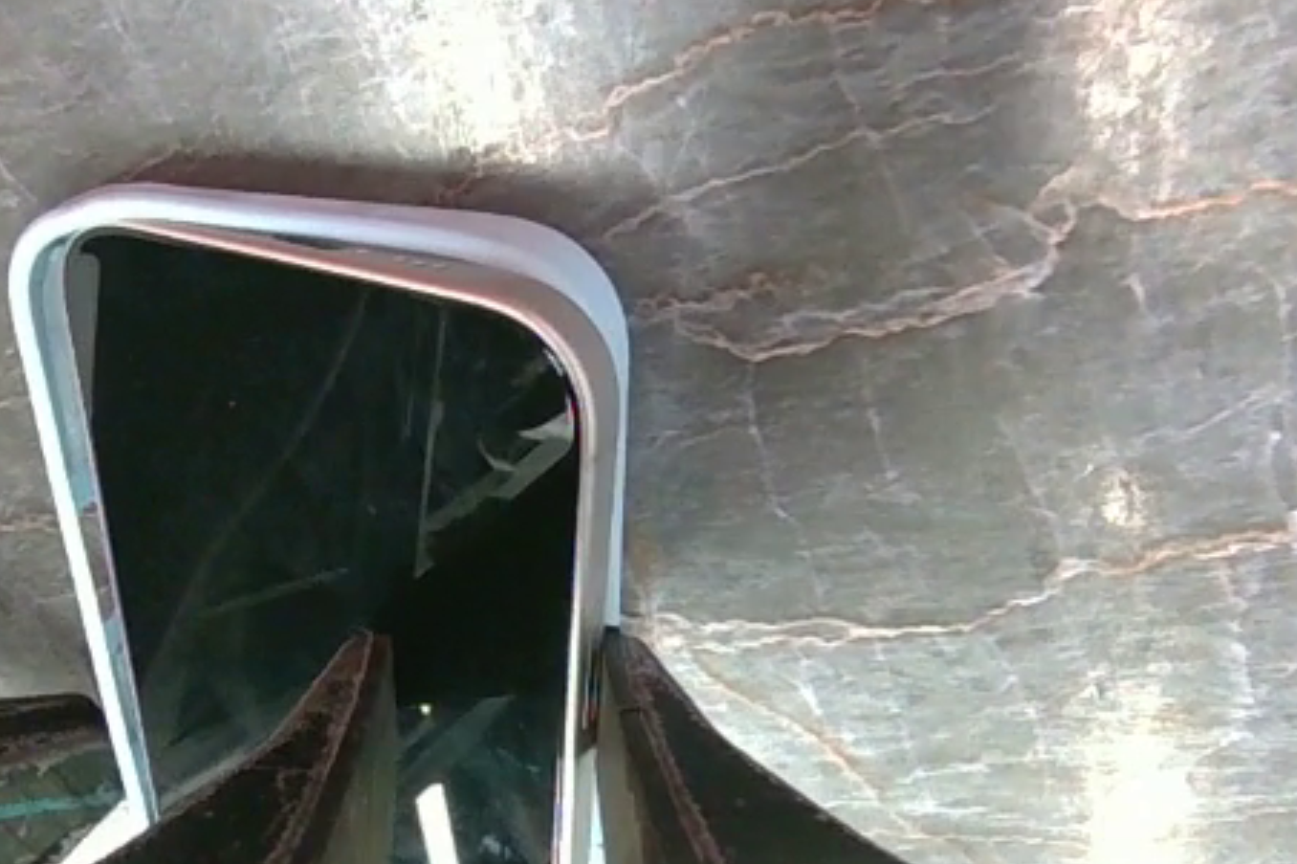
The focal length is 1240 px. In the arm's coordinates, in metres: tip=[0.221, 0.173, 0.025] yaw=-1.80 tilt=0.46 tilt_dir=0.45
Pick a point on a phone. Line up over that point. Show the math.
Phone: at (328, 388)
Spot straight below the gripper: (497, 665)
Gap right in the image ≈ -0.020 m
Gap up in the image ≈ 0.033 m
Image right, in the arm's axes = (cos(yaw), sin(yaw)) = (cos(-1.80), sin(-1.80)) = (-0.227, -0.974)
Image up, in the arm's axes = (-sin(yaw), cos(yaw)) = (0.974, -0.227)
Move = gap right * image right + gap up * image up = -0.020 * (-0.227, -0.974) + 0.033 * (0.974, -0.227) = (0.037, 0.012) m
Target = tip + move = (0.221, 0.173) + (0.037, 0.012) = (0.258, 0.185) m
Length of the move = sqrt(0.037^2 + 0.012^2) = 0.039 m
Lined up to begin with (within 0.02 m)? 0.039 >= 0.02, so no
